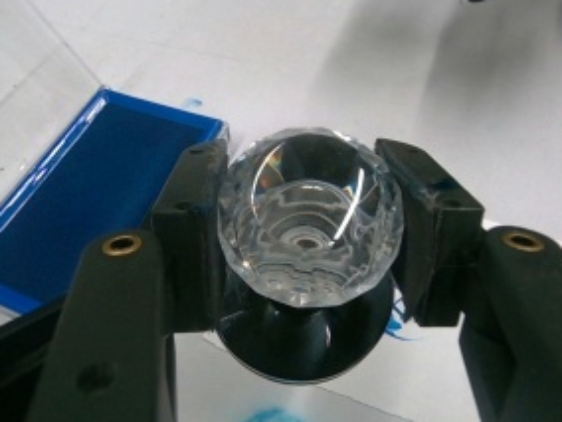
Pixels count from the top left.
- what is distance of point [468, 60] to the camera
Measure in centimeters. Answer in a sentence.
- Point [468, 60] lies at roughly 28.0 cm from the camera.
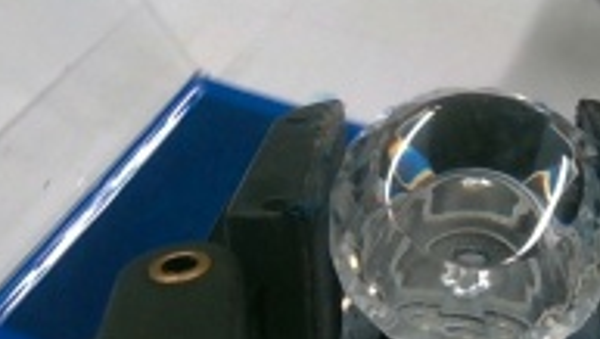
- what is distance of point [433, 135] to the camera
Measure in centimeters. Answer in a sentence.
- Point [433, 135] lies at roughly 9.9 cm from the camera.
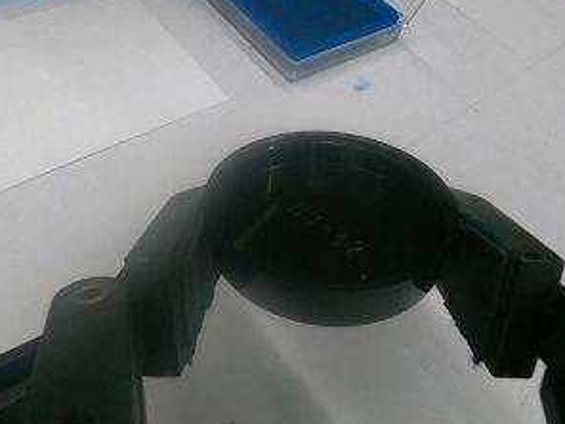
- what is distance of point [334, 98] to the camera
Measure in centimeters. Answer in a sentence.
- Point [334, 98] lies at roughly 22.3 cm from the camera.
